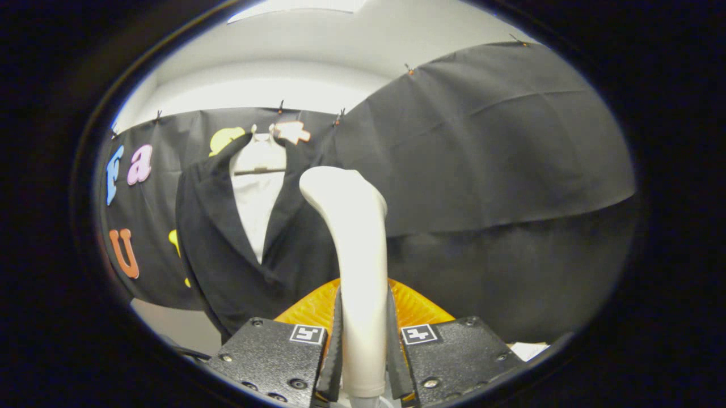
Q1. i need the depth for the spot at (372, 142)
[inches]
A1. 28.9

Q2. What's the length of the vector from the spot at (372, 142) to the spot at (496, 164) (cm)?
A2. 51.0

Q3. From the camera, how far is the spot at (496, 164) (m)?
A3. 0.386

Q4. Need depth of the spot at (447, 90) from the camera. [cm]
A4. 43.6

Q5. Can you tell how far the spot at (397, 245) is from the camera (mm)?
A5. 682

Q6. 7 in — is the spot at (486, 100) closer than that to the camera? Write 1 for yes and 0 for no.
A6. 0

